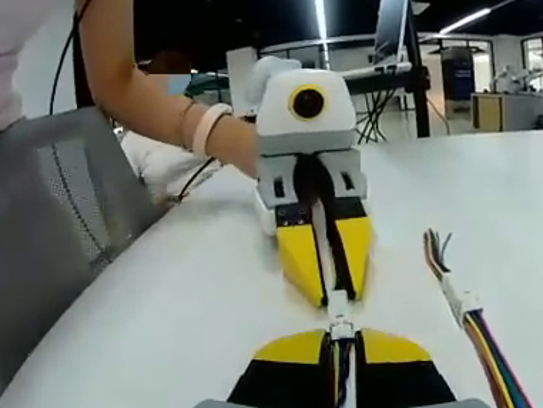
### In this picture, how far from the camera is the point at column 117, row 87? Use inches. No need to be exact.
13

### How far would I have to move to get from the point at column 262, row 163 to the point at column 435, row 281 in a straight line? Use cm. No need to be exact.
15

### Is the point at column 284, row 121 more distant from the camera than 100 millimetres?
Yep

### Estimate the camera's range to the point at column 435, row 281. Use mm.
146

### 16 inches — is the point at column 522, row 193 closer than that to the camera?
Yep

